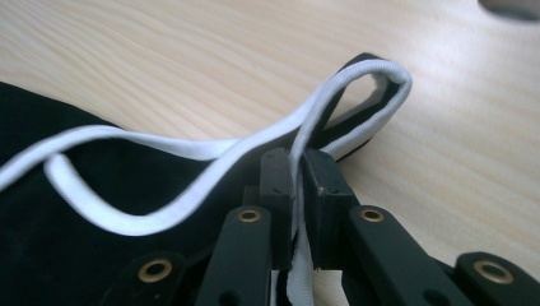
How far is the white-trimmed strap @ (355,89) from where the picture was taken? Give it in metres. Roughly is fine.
0.17
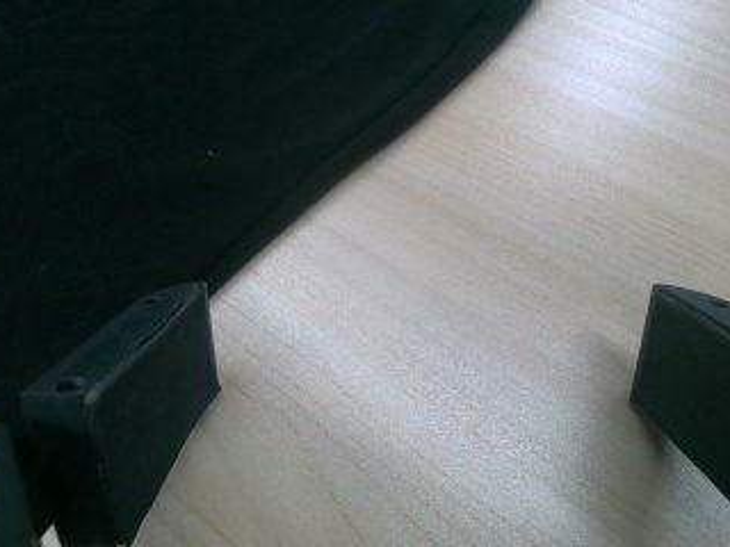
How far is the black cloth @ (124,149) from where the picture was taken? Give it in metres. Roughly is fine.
0.14
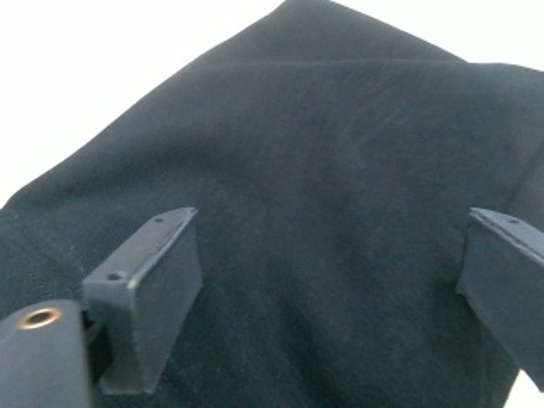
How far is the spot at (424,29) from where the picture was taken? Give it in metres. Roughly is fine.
0.21
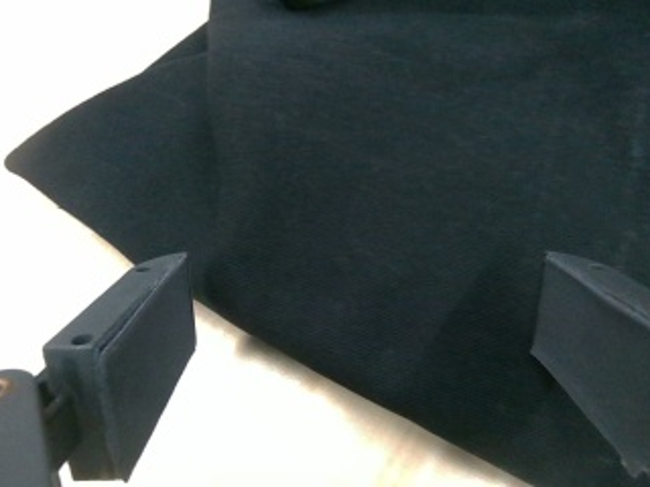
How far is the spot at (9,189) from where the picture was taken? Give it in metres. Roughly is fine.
0.15
